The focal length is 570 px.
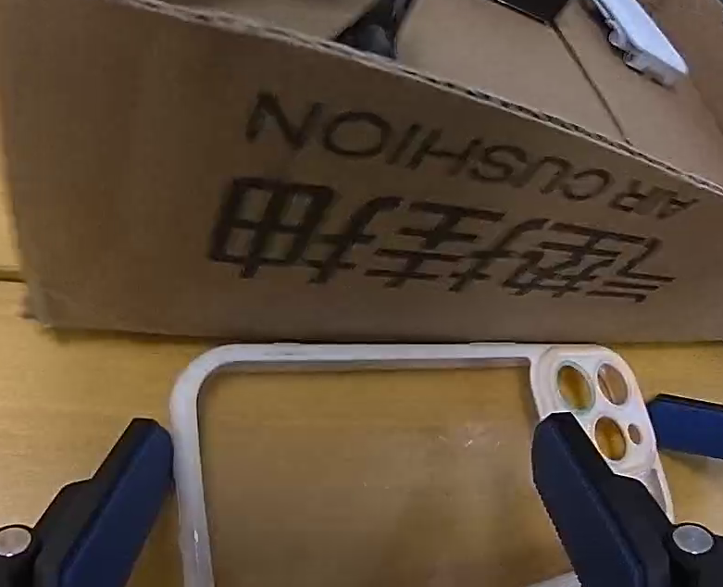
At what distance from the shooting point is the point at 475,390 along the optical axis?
16.1 cm

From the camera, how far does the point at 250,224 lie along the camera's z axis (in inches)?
3.87

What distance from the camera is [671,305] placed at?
6.51 inches

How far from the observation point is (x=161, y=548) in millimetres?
109

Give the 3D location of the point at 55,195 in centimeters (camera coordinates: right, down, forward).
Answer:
(-5.1, -1.6, 8.3)

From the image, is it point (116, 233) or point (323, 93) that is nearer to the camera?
point (323, 93)

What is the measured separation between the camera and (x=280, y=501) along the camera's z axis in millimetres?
125

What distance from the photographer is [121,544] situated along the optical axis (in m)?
0.083

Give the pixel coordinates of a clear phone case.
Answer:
(390,489)

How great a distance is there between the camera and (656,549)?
0.071m

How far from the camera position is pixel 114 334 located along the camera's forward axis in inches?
5.06

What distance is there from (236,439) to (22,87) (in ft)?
0.299

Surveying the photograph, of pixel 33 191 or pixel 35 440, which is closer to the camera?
pixel 33 191

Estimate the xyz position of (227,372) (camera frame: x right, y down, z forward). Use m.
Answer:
(-0.033, 0.020, 0.136)

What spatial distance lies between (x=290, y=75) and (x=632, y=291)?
0.396 ft

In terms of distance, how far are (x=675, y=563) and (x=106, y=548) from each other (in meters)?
0.086

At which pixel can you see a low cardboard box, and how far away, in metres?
(445, 220), 0.105 metres

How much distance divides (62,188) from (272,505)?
0.082 meters

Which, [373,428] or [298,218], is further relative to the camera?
[373,428]
